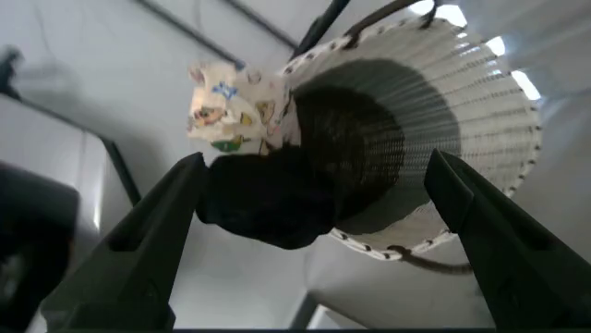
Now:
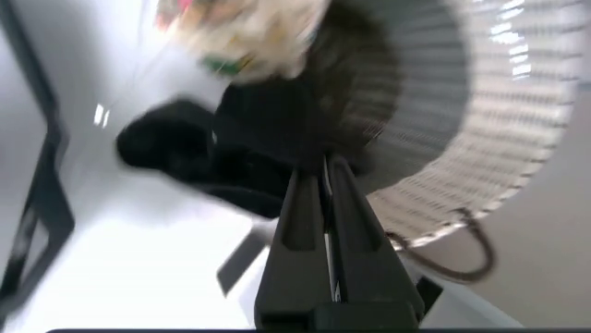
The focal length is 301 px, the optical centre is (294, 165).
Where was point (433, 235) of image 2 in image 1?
[432, 241]
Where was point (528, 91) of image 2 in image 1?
[500, 107]
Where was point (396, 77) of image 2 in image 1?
[396, 128]
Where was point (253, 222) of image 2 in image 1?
[307, 287]
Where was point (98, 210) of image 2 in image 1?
[174, 290]
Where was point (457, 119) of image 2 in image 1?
[457, 146]
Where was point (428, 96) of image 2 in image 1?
[426, 136]
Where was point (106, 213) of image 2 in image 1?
[181, 292]
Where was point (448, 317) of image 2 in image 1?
out of view
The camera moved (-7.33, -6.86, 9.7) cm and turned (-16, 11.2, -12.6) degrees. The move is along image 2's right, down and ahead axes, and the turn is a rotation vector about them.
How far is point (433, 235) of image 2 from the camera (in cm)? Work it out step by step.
Same point in image 1: (432, 241)
Lens distortion: small
Corrected for the turn = (432, 241) rotated by (16, -11.2, 12.6) degrees = (353, 173)
Parallax in x = 353 - 433 = -80 px
Pixels from centre = 353 - 294 = 59 px
Depth = (focal length * move right - pixels from centre * move ahead) / parallax = (301 * (-7.33) - 59 * 9.7) / (-80) = (-2206.33 - 572.3) / (-80) = -2778.63 / (-80) = 34.7 cm
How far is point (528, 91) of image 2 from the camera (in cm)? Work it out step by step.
Same point in image 1: (500, 107)
Lens distortion: small
Corrected for the turn = (500, 107) rotated by (16, -11.2, 12.6) degrees = (450, 65)
Parallax in x = 450 - 528 = -78 px
Pixels from centre = 450 - 294 = 156 px
Depth = (focal length * move right - pixels from centre * move ahead) / parallax = (301 * (-7.33) - 156 * 9.7) / (-78) = (-2206.33 - 1513.2) / (-78) = -3719.53 / (-78) = 47.7 cm
